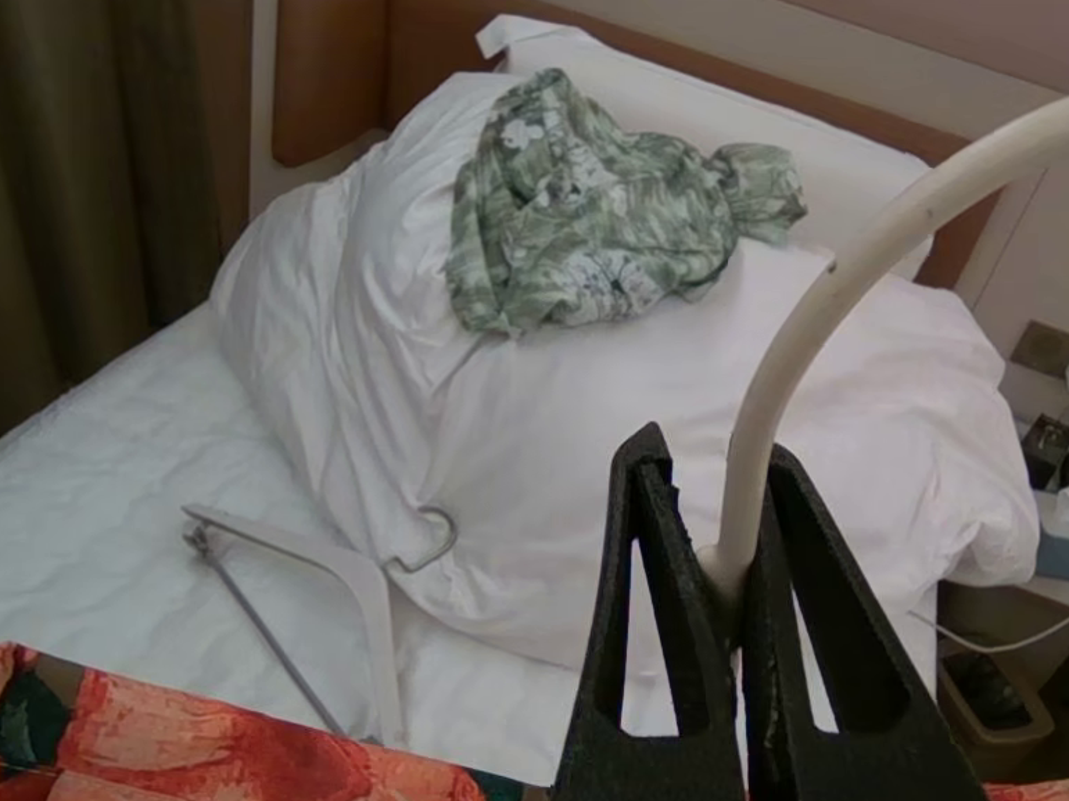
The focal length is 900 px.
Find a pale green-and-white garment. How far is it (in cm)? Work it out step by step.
Location: (584, 198)
Opposite edges: (457, 180), (719, 274)
Size in the image = √((719 − 457)² + (274 − 180)²) = 278 px
Real size ≈ 30.6 cm
Depth = focal length × real size ÷ size in the image = 900 × 30.6 ÷ 278 = 99.1 cm
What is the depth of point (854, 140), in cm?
137.8
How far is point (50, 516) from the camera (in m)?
1.003
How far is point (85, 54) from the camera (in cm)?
160.5
